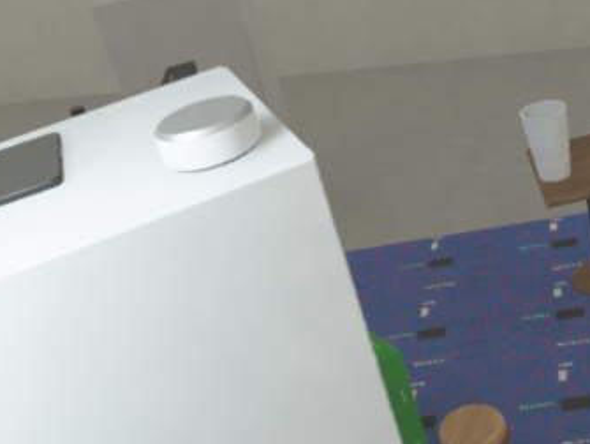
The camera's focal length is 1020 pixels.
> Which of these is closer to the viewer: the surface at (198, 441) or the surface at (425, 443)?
the surface at (198, 441)
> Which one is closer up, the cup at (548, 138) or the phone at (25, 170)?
the phone
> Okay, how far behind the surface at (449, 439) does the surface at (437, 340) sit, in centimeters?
~43.5 centimeters
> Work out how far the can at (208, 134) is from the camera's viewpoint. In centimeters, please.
~82.8 centimeters
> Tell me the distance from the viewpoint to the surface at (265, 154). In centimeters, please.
~84.2 centimeters
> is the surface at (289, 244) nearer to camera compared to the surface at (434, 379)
yes
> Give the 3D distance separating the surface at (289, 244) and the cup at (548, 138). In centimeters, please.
~71.4 centimeters
